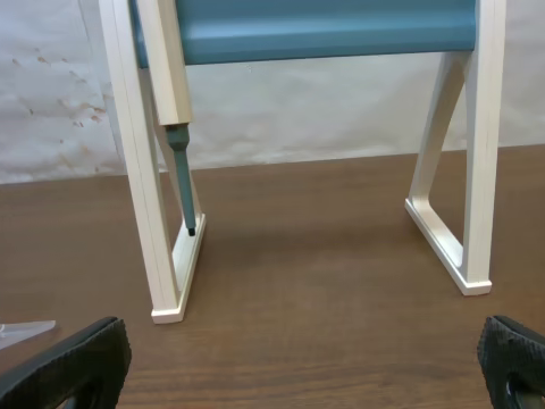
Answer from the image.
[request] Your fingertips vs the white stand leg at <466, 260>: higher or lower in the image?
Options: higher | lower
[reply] lower
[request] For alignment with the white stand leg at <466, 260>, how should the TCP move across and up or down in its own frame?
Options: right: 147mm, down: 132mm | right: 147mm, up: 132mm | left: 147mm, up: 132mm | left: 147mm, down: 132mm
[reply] right: 147mm, down: 132mm
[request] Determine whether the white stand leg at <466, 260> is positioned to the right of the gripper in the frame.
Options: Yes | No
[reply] Yes
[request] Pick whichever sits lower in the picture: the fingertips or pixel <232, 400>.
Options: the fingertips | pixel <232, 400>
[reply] pixel <232, 400>
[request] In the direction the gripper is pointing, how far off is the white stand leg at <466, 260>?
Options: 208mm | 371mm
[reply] 208mm
